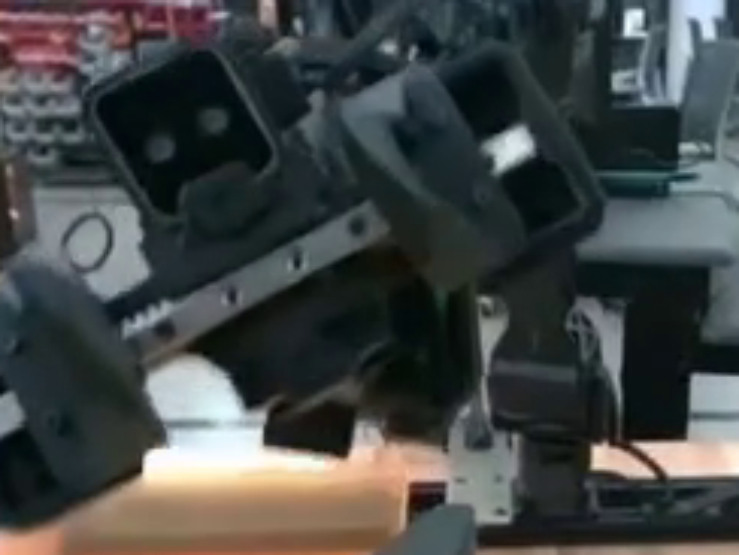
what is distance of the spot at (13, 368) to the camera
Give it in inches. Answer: around 10.2 inches
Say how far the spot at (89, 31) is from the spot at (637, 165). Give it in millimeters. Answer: around 3964 millimeters
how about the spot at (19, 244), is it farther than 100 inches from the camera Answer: yes
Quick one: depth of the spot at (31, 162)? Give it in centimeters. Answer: around 482.5 centimeters
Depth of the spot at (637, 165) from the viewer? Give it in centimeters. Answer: around 125.5 centimeters
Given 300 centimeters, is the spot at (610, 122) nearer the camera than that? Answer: yes
